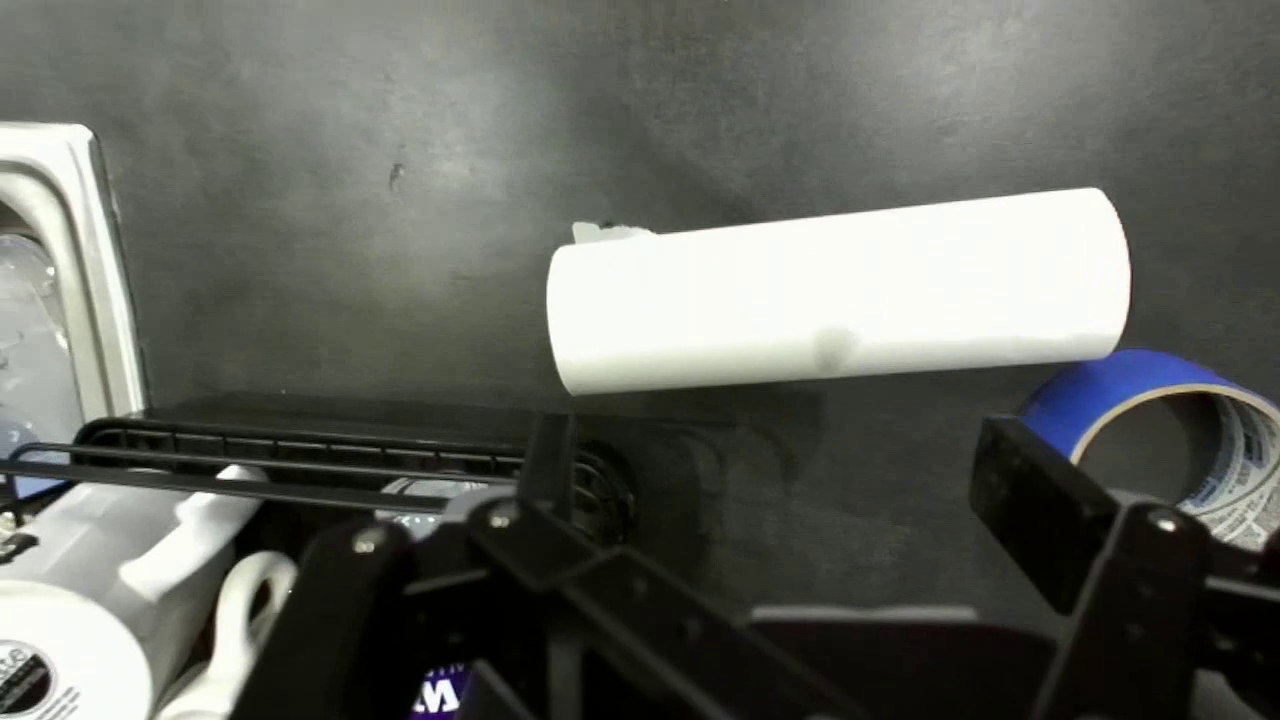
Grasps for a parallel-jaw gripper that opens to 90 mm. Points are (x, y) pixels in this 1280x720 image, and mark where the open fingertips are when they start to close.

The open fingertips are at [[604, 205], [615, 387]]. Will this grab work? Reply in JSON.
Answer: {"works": false, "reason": "off_balance"}

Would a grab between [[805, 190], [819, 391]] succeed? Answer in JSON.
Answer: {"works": true}

